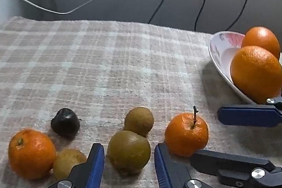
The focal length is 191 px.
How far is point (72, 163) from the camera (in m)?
0.12
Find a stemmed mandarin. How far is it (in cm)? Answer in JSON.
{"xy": [186, 134], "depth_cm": 14.1}
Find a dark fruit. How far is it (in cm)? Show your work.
Pixel: (65, 124)
Edge pixels: (55, 115), (77, 132)
Size in the image = √((77 − 55)² + (132 − 115)²) = 28 px
Real size ≈ 2.4 cm
Depth = focal length × real size ÷ size in the image = 191 × 2.4 ÷ 28 = 16.4 cm
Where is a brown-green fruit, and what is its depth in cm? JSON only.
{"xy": [129, 152], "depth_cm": 13.4}
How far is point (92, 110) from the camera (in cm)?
18.3
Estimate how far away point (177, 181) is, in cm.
8.1
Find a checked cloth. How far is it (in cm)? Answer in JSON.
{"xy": [78, 67], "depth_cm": 22.1}
